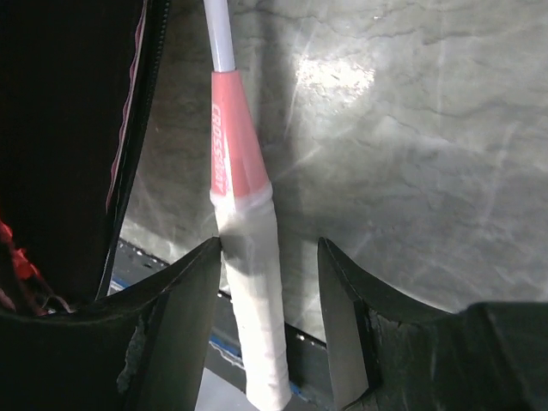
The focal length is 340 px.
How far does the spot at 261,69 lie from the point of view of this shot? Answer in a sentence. The spot at 261,69 has a depth from the camera of 123 mm.
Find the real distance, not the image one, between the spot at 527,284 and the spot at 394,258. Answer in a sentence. Measured point to point, the spot at 527,284 and the spot at 394,258 are 44 mm apart.
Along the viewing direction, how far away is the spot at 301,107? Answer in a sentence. The camera sees the spot at 301,107 at a depth of 122 mm.
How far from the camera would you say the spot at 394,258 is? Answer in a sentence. In camera coordinates, the spot at 394,258 has a depth of 134 mm.
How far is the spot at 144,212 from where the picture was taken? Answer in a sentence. The camera sees the spot at 144,212 at a depth of 228 mm.
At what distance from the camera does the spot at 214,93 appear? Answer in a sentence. The spot at 214,93 is at a depth of 112 mm.
